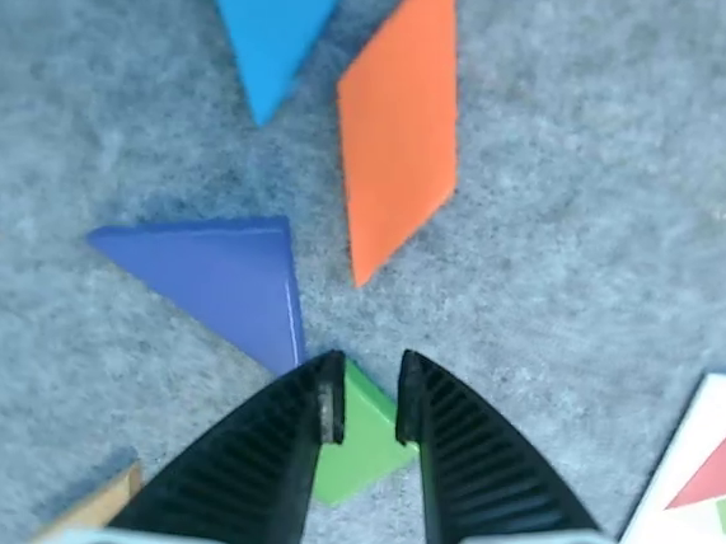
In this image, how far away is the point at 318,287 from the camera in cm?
15.1

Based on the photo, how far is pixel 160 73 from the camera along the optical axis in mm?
131

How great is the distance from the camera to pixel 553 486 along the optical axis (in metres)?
0.09

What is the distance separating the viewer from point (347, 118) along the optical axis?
0.12 m

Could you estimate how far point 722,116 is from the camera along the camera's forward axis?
0.419 feet

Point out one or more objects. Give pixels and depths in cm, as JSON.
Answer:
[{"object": "light blue triangle", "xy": [270, 14], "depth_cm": 11.7}, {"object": "orange parallelogram", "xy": [401, 123], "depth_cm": 12.4}, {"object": "dark blue triangle", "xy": [224, 280], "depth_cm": 14.1}, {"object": "card", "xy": [725, 464], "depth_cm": 16.6}]

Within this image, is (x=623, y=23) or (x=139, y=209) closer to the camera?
(x=623, y=23)

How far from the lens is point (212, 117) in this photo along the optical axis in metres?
0.14

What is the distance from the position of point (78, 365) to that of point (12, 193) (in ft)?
0.17

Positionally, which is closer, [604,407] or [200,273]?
[200,273]

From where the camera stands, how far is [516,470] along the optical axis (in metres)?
0.09

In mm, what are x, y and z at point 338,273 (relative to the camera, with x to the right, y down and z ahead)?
(-6, 0, 149)

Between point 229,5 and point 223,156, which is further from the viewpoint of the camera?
point 223,156

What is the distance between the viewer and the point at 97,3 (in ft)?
0.41

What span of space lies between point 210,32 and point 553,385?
0.13m

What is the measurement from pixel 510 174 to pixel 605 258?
3.4cm

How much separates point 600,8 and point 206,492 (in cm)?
12.0

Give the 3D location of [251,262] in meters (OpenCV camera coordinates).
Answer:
(-0.027, -0.002, 0.139)
